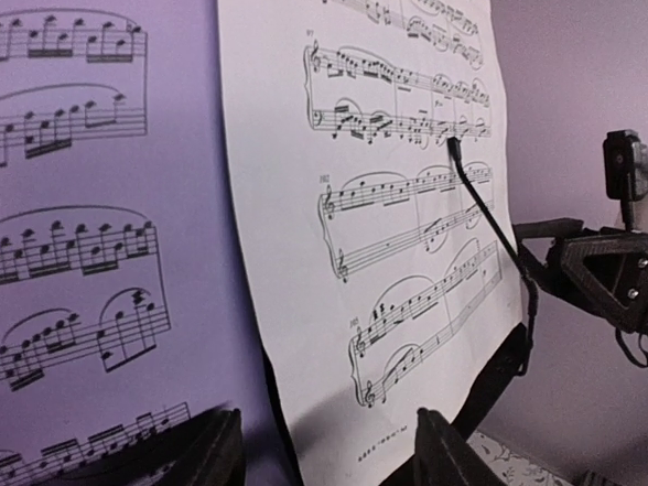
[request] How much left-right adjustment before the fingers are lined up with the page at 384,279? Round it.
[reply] right 2 centimeters
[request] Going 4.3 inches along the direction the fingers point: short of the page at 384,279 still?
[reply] no
